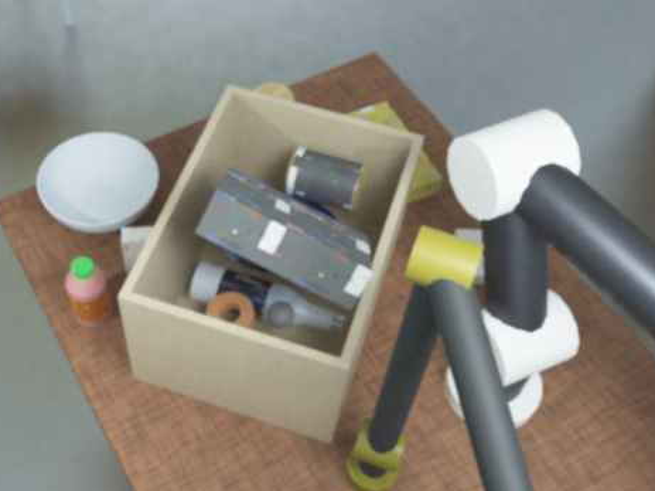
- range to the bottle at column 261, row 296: 131 cm.
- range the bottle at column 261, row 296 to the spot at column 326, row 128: 27 cm.
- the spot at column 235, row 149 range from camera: 142 cm.
